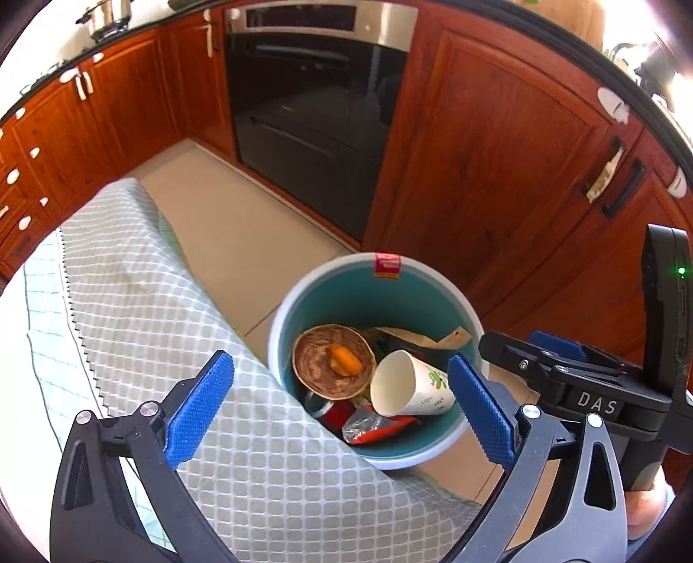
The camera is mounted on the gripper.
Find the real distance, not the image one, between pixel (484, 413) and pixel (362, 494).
It's about 11.8 cm.
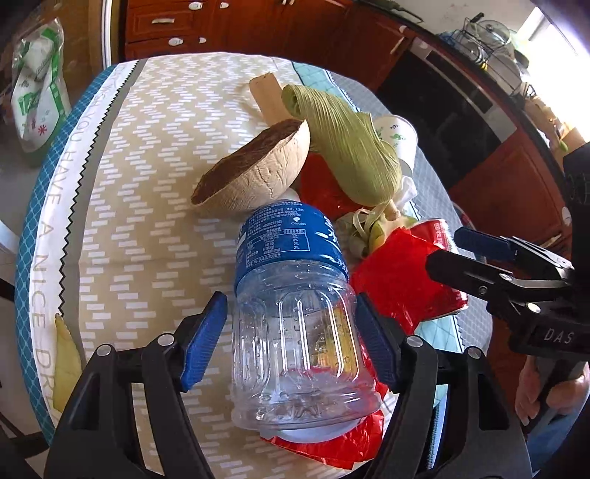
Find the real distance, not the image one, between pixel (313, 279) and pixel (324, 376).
It's about 4.3 cm.
